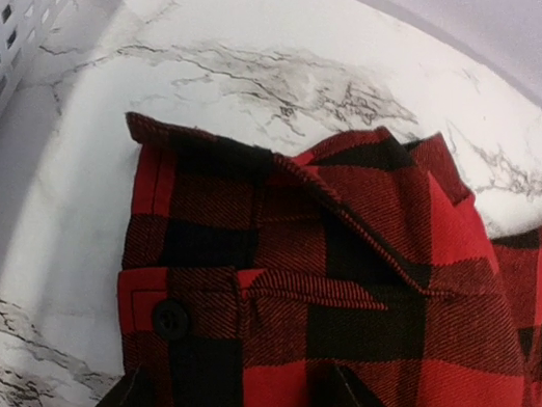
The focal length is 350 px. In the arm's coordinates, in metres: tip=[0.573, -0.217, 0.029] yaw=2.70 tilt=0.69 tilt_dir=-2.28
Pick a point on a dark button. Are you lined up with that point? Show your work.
Dark button: at (170, 317)
Spot straight below the gripper: (239, 386)
Gap right in the image: about -0.019 m
Gap up in the image: about 0.021 m
Image right, in the arm's axes = (cos(yaw), sin(yaw)) = (cos(2.70), sin(2.70)) = (-0.904, 0.427)
Image up, in the arm's axes = (-sin(yaw), cos(yaw)) = (-0.427, -0.904)
Move = gap right * image right + gap up * image up = -0.019 * (-0.904, 0.427) + 0.021 * (-0.427, -0.904) = (0.008, -0.027) m
Target = tip + move = (0.573, -0.217) + (0.008, -0.027) = (0.581, -0.244) m
Length of the move = sqrt(0.008^2 + (-0.027)^2) = 0.028 m
Lined up (within 0.02 m)? 0.028 >= 0.02, so no
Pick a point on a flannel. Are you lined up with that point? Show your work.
Flannel: at (344, 253)
Spot straight below the gripper: (239, 386)
Gap right in the image: about 0.031 m
Gap up in the image: about 0.038 m
Image right, in the arm's axes = (cos(yaw), sin(yaw)) = (cos(2.70), sin(2.70)) = (-0.904, 0.427)
Image up, in the arm's axes = (-sin(yaw), cos(yaw)) = (-0.427, -0.904)
Move = gap right * image right + gap up * image up = 0.031 * (-0.904, 0.427) + 0.038 * (-0.427, -0.904) = (-0.044, -0.021) m
Target = tip + move = (0.573, -0.217) + (-0.044, -0.021) = (0.529, -0.238) m
Length of the move = sqrt((-0.044)^2 + (-0.021)^2) = 0.049 m
Lined up (within 0.02 m)? 0.049 >= 0.02, so no
